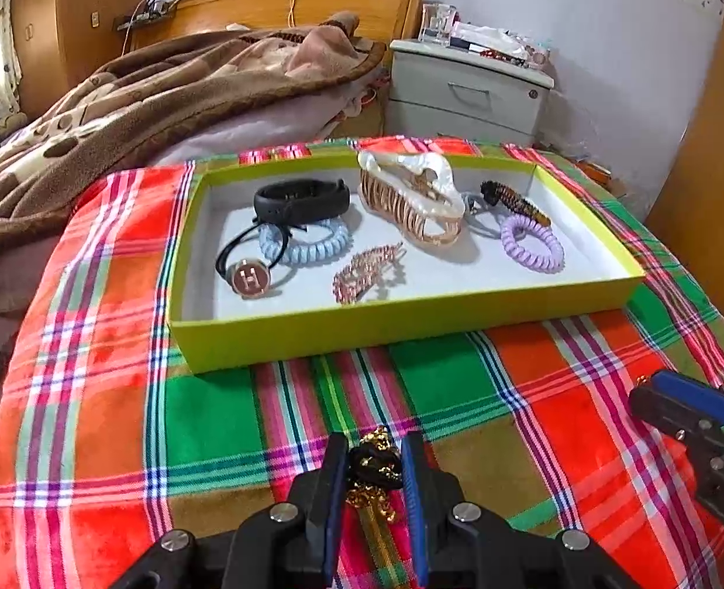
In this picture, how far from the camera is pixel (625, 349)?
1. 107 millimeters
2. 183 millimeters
2
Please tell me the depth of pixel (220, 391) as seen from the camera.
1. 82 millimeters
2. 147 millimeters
2
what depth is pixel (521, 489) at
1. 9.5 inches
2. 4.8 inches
2
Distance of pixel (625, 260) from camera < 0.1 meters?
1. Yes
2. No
2
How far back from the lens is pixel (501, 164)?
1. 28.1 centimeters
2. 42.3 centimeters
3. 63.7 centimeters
1
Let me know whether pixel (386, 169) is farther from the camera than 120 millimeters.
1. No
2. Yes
2
